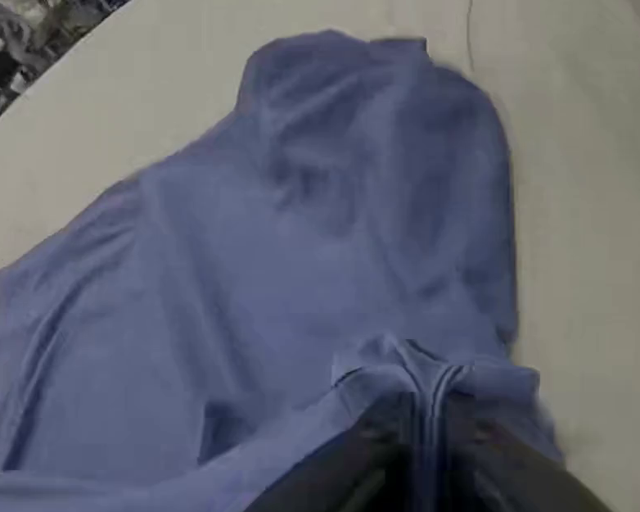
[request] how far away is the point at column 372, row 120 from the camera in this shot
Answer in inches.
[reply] 11.4 in or so.
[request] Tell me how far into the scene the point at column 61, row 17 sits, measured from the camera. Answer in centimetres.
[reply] 329.8 cm, roughly.
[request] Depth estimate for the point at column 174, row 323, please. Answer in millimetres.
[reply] 327 mm from the camera.
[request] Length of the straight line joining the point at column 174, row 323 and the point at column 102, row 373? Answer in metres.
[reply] Just about 0.097 m.
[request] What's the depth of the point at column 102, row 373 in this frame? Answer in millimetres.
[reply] 360 mm or so.
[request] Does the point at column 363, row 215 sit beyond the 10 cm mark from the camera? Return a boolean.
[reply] True
